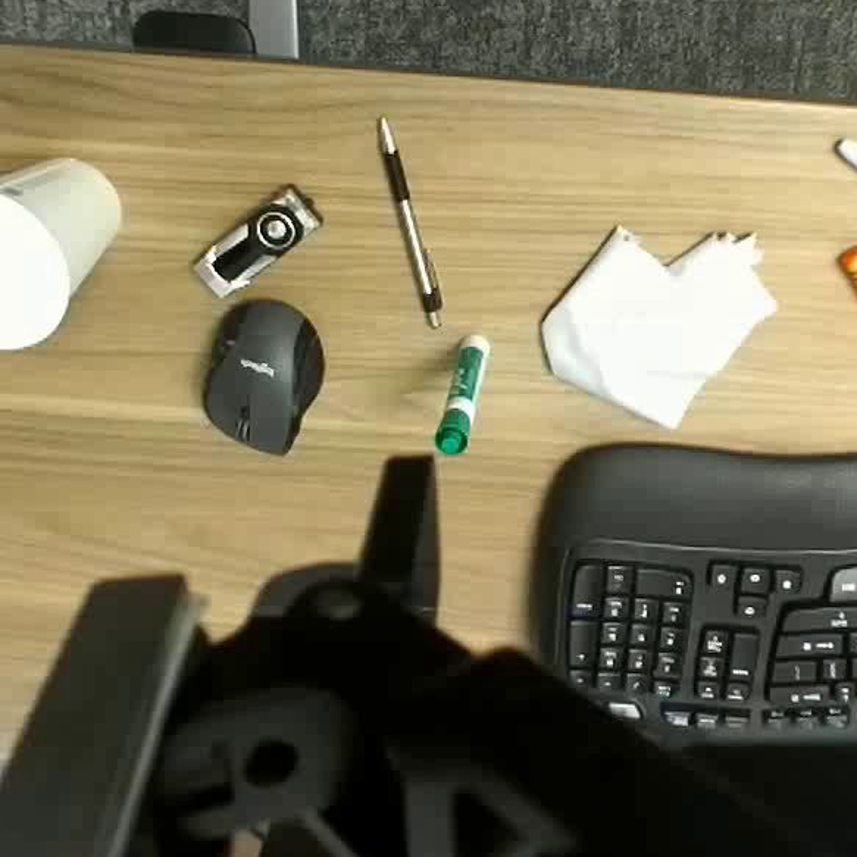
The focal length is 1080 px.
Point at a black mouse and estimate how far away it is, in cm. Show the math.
Pixel: (263, 374)
Edges: (229, 436), (293, 307)
Size in pixels = sqrt((293 - 229)^2 + (436 - 307)^2) = 144 px
Actual size: about 9.0 cm
Depth = focal length * actual size / size in pixels = 1080 * 9.0 / 144 = 67.5 cm
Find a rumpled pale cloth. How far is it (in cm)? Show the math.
Pixel: (650, 332)
Edges: (593, 396), (724, 234)
Size in pixels = sqrt((724 - 593)^2 + (396 - 234)^2) = 208 px
Actual size: about 12.9 cm
Depth = focal length * actual size / size in pixels = 1080 * 12.9 / 208 = 67.0 cm
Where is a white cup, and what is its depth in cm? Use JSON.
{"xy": [74, 213], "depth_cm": 57.9}
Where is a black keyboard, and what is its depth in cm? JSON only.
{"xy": [807, 501], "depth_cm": 68.6}
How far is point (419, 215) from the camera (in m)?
0.64
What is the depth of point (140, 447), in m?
0.73
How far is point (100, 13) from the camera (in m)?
1.36
